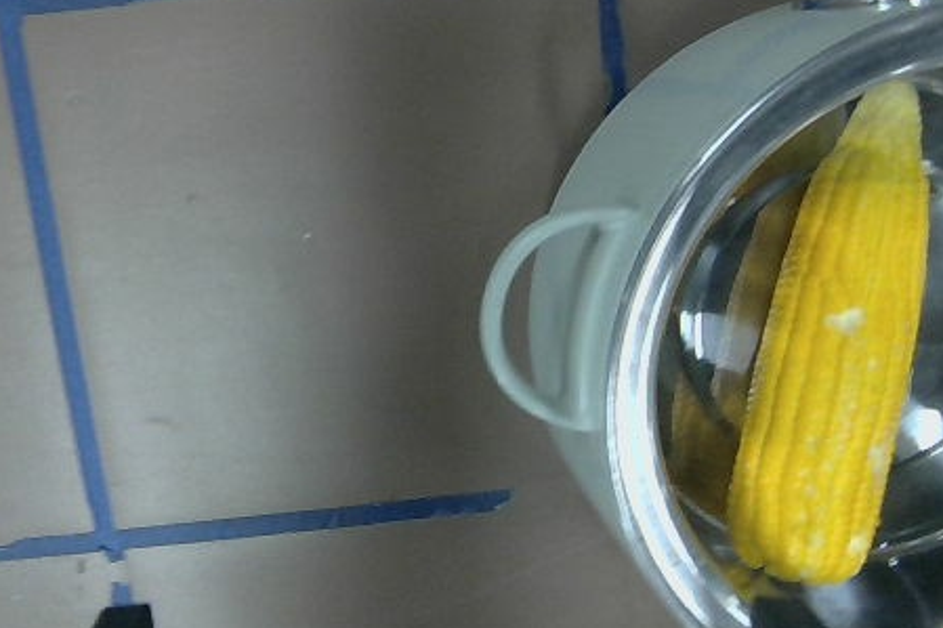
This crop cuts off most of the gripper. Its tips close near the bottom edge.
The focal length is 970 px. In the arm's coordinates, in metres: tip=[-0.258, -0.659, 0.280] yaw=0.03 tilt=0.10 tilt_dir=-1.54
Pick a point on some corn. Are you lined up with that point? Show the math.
Corn: pixel (841, 328)
Where the gripper would land: (396, 273)
Error right in the image ≈ 0.144 m
Error up in the image ≈ 0.006 m, after correcting for the viewing angle (in raw pixels, the point is below the landing spot)
Image right, in the arm's axes = (cos(yaw), sin(yaw)) = (cos(0.03), sin(0.03)) = (1.000, 0.030)
Image up, in the arm's axes = (-sin(yaw), cos(yaw)) = (-0.030, 1.000)
Move = error right × image right + error up × image up = 0.144 × (1.000, 0.030) + 0.006 × (-0.030, 1.000) = (0.144, 0.010) m
Target = tip + move = (-0.258, -0.659) + (0.144, 0.010) = (-0.114, -0.649) m
Distance to move = √(0.144² + 0.010²) = 0.144 m
Lined up (within 0.02 m)? 0.144 ≥ 0.02, so no
